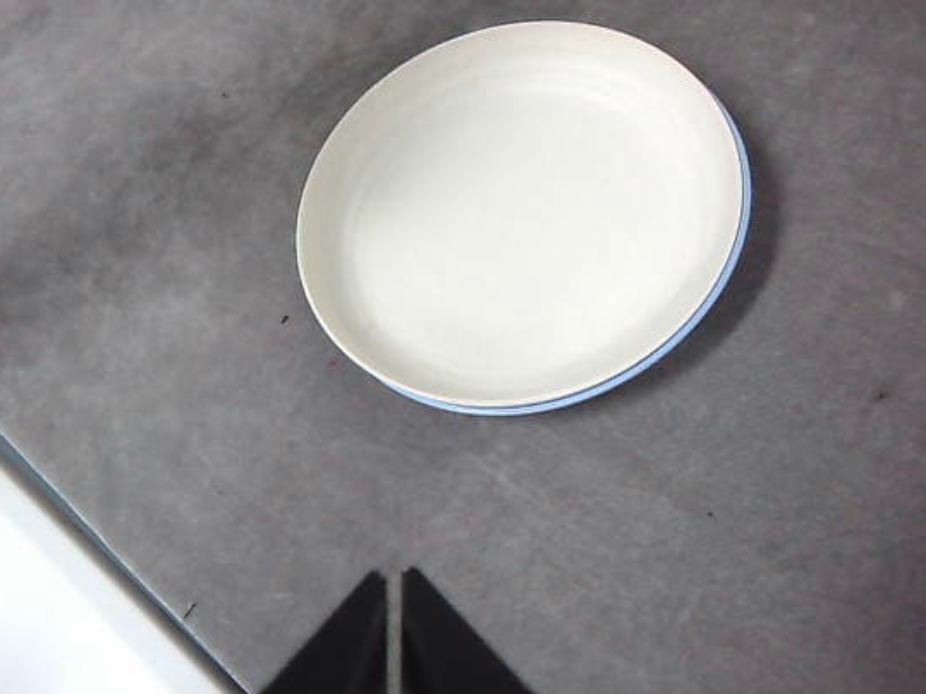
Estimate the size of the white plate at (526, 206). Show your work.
Physical span ≈ 19.7 cm
Edges: (368, 370), (677, 62)
Apparent span = √((677 - 368)² + (370 - 62)²) = 436 px
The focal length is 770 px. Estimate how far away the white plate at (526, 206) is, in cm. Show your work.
Depth = focal length × physical span / apparent span = 770 × 19.7 / 436 = 34.8 cm
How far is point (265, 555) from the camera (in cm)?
37.1
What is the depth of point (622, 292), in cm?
34.6
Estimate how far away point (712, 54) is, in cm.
38.5
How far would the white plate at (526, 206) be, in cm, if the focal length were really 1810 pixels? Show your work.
Depth = focal length × physical span / apparent span = 1810 × 19.7 / 436 = 81.8 cm
